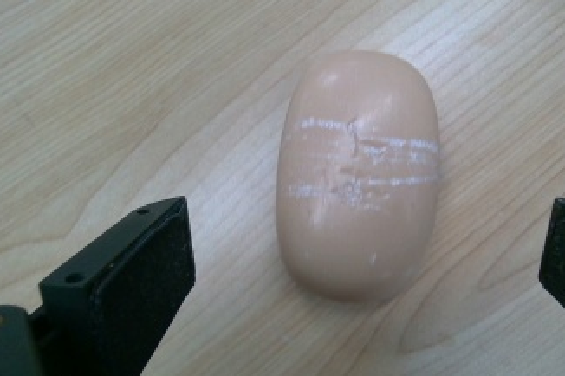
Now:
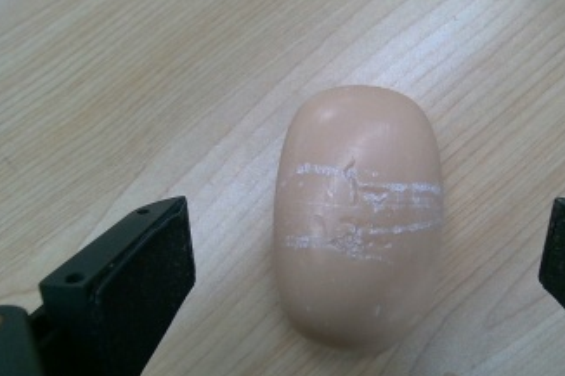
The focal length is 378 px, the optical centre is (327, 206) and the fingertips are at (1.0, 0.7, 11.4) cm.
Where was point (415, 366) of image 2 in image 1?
[409, 325]
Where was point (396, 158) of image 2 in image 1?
[396, 115]
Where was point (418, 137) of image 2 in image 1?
[418, 98]
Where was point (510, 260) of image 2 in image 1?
[504, 226]
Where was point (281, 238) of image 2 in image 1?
[284, 188]
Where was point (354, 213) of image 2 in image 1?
[354, 165]
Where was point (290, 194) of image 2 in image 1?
[294, 147]
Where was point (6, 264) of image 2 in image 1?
[19, 213]
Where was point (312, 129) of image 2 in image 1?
[318, 87]
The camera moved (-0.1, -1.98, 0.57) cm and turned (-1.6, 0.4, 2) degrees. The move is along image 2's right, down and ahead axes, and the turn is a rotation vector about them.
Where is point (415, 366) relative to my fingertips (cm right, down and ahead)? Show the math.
In image 1: (409, 325)
Lens distortion: small
Corrected for the turn = (409, 325) rotated by (1.6, -0.4, -2) degrees = (409, 310)
Shift in y = 310 − 366 = -56 px
Pixels from centre = 310 − 206 = 104 px
Depth = (focal length × move down − pixels from centre × move ahead) ÷ shift = (378 × (-1.98) − 104 × 0.57) ÷ (-56) = (-748.44 − 59.28) ÷ (-56) = -807.72 ÷ (-56) = 14.4 cm
Right of the camera = (x − centre x) × depth ÷ focal length = (415 − 327) × 14.4 ÷ 378 = 3.4 cm
Down from the camera = (y − centre y) × depth ÷ focal length = (366 − 206) × 14.4 ÷ 378 = 6.1 cm
From the fingertips = (right, down, depth) − fingertips = (3.4, 6.1, 14.4) − (1.0, 0.7, 11.4) = (2.4, 5.4, 3.0) cm
If I closed now, would that point be between the fingertips? no
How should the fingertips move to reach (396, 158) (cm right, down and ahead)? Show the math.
In image 1: (396, 115)
Lens distortion: small
Corrected for the turn = (396, 115) rotated by (1.6, -0.4, -2) degrees = (390, 102)
Shift in y = 102 − 158 = -56 px
Pixels from centre = 102 − 206 = -104 px
Depth = (focal length × move down − pixels from centre × move ahead) ÷ shift = (378 × (-1.98) − (-104) × 0.57) ÷ (-56) = (-748.44 − (-59.28)) ÷ (-56) = -689.16 ÷ (-56) = 12.3 cm
Right of the camera = (x − centre x) × depth ÷ focal length = (396 − 327) × 12.3 ÷ 378 = 2.2 cm
Down from the camera = (y − centre y) × depth ÷ focal length = (158 − 206) × 12.3 ÷ 378 = -1.6 cm
From the fingertips = (right, down, depth) − fingertips = (2.2, -1.6, 12.3) − (1.0, 0.7, 11.4) = (1.2, -2.3, 0.9) cm
If I closed now, would that point be between the fingertips? no
